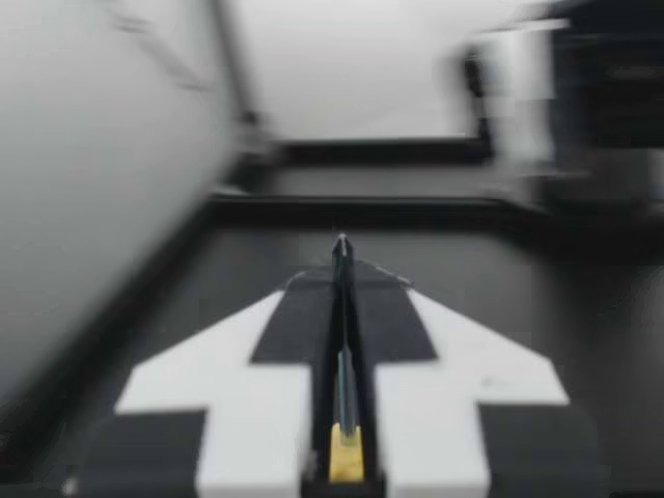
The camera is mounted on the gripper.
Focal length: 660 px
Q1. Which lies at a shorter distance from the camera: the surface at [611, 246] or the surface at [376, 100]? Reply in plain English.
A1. The surface at [611, 246] is in front.

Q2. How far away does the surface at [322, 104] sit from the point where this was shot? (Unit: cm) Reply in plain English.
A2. 88.9 cm from the camera.

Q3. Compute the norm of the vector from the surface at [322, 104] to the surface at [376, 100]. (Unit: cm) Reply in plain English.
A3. roughly 7.3 cm

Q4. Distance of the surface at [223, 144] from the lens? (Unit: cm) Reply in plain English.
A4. About 80.9 cm.

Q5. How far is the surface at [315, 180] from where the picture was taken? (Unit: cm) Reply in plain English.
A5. Around 79.2 cm.

